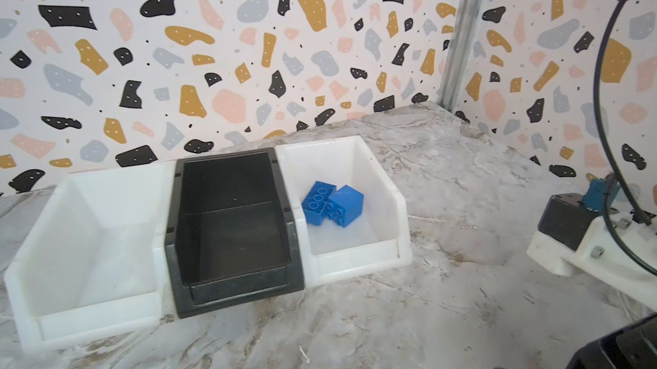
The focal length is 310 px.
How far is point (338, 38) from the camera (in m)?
0.560
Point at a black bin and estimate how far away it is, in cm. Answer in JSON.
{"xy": [231, 231], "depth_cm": 40.0}
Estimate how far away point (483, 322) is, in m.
0.316
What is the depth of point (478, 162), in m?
0.531
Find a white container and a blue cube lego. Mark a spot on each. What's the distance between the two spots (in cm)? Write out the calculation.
White container: at (364, 248), depth ≈ 32.6 cm
Blue cube lego: at (346, 200), depth ≈ 39.2 cm
Difference across the image ≈ 5.3 cm
Depth difference = 39.2 - 32.6 = 6.6 cm
Total distance = sqrt(difference across the image^2 + depth difference^2) = sqrt(5.3^2 + 6.6^2) = 8.5 cm
